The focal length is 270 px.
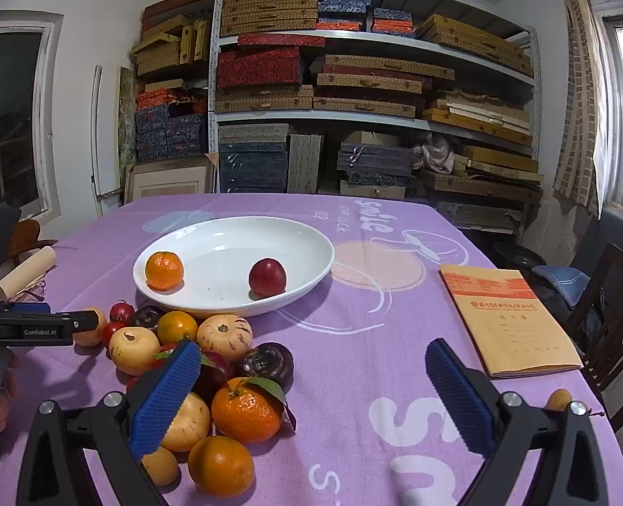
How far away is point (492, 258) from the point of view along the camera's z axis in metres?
1.295

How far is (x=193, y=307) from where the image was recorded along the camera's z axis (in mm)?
221

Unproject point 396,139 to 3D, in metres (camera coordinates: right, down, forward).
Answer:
(0.484, -0.658, 1.422)

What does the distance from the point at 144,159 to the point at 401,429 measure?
6.288ft

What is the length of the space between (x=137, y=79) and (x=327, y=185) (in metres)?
1.498

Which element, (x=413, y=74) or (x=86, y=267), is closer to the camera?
(x=86, y=267)

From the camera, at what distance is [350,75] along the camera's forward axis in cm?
115.6

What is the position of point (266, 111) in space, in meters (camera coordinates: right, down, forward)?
(-0.236, -0.746, 1.289)

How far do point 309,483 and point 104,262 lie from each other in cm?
44.9

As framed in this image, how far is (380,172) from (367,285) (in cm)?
117.4

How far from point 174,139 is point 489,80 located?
202.8 cm

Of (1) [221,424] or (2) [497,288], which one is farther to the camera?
(2) [497,288]

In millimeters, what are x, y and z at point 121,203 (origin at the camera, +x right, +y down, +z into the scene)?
(-1230, -338, 1441)

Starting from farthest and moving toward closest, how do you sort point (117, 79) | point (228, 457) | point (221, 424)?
1. point (117, 79)
2. point (221, 424)
3. point (228, 457)

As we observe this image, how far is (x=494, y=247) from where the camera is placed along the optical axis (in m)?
1.296

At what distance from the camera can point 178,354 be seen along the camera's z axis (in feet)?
0.293

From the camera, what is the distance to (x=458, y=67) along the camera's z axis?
3.884ft

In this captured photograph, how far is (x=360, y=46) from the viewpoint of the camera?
1.168 meters

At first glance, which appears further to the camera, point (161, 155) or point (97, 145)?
point (161, 155)

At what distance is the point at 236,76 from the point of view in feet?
3.723

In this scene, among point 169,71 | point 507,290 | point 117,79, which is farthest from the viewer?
point 169,71

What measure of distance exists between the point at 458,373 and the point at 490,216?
1.545 meters

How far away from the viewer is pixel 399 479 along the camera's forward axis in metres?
0.121
